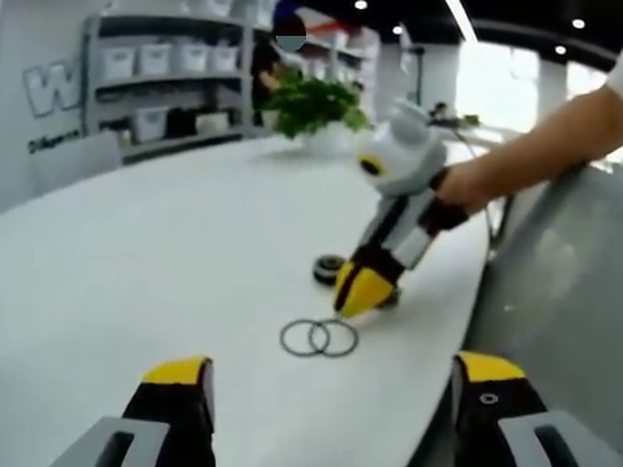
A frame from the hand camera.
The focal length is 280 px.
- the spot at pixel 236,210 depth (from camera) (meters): 0.507
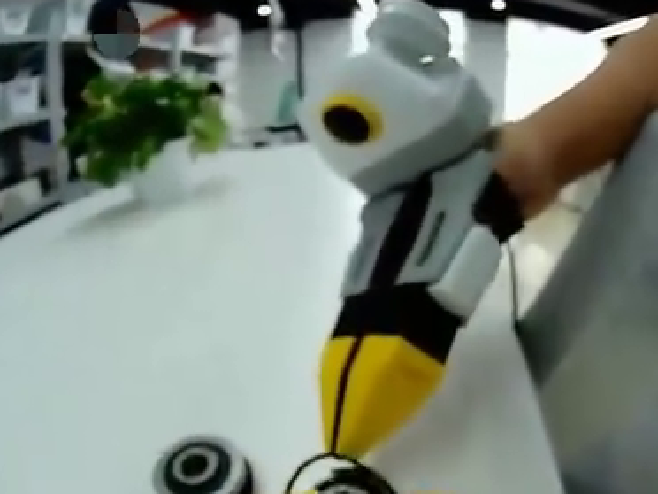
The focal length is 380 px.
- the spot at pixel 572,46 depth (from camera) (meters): 3.820
